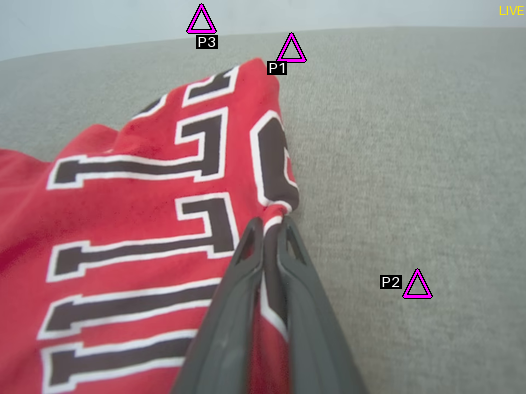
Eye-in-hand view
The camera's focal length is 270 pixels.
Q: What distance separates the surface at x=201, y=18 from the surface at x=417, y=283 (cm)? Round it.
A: Best guess: 55cm.
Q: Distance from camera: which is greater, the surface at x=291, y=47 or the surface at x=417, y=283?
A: I think the surface at x=291, y=47.
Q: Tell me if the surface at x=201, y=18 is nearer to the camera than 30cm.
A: No
